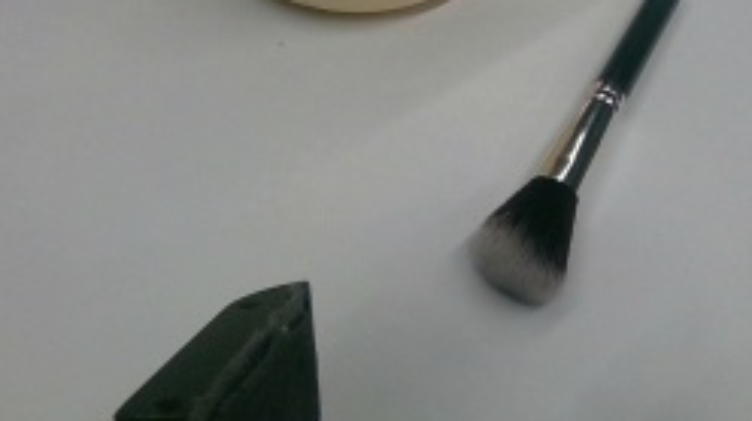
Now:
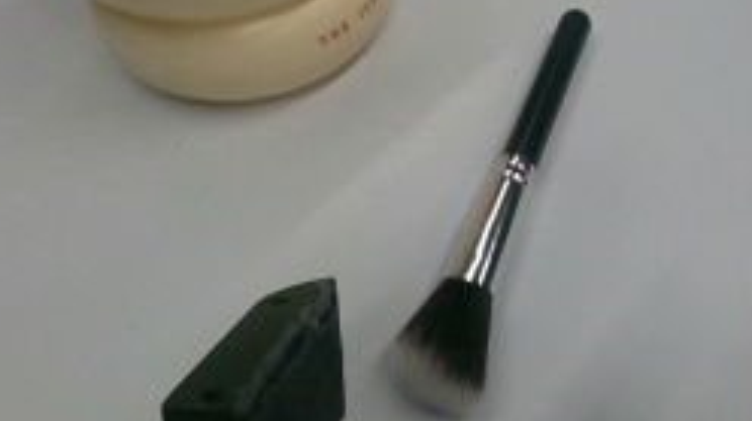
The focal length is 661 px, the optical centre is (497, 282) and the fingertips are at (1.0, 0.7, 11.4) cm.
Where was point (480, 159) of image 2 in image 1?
[569, 89]
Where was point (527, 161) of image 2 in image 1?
[619, 89]
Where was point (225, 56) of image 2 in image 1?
out of view
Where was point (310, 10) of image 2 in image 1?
out of view
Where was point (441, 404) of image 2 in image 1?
[522, 284]
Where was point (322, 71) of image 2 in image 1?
out of view
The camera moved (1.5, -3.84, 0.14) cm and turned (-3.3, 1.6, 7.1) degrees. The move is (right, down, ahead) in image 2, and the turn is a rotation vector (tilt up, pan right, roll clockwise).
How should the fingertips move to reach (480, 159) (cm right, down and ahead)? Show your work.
In image 1: (569, 89)
Lens distortion: small
With the camera's turn undone = (569, 89) rotated by (3.3, -1.6, -7.1) degrees = (524, 41)
Shift in y = 41 − 159 = -118 px
Pixels from centre = 41 − 282 = -241 px
Depth = (focal length × move down − pixels from centre × move ahead) / shift = (661 × (-3.84) − (-241) × 0.14) / (-118) = (-2538.24 − (-33.74)) / (-118) = -2504.5 / (-118) = 21.2 cm
Right of the camera = (x − centre x) × depth / focal length = (480 − 497) × 21.2 / 661 = -0.5 cm
Down from the camera = (y − centre y) × depth / focal length = (159 − 282) × 21.2 / 661 = -3.9 cm
From the fingertips = (right, down, depth) − fingertips = (-0.5, -3.9, 21.2) − (1.0, 0.7, 11.4) = (-1.5, -4.6, 9.8) cm
Would closing now pinch that exact spot? no
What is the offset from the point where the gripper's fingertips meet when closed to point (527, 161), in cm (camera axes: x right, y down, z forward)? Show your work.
In image 1: (619, 89)
Lens distortion: small
With the camera's turn undone = (619, 89) rotated by (3.3, -1.6, -7.1) degrees = (575, 35)
Shift in y = 35 − 161 = -126 px
Pixels from centre = 35 − 282 = -247 px
Depth = (focal length × move down − pixels from centre × move ahead) / shift = (661 × (-3.84) − (-247) × 0.14) / (-126) = (-2538.24 − (-34.58)) / (-126) = -2503.66 / (-126) = 19.9 cm
Right of the camera = (x − centre x) × depth / focal length = (527 − 497) × 19.9 / 661 = 0.9 cm
Down from the camera = (y − centre y) × depth / focal length = (161 − 282) × 19.9 / 661 = -3.6 cm
From the fingertips = (right, down, depth) − fingertips = (0.9, -3.6, 19.9) − (1.0, 0.7, 11.4) = (-0.1, -4.3, 8.5) cm
Would closing now pinch that exact spot? no
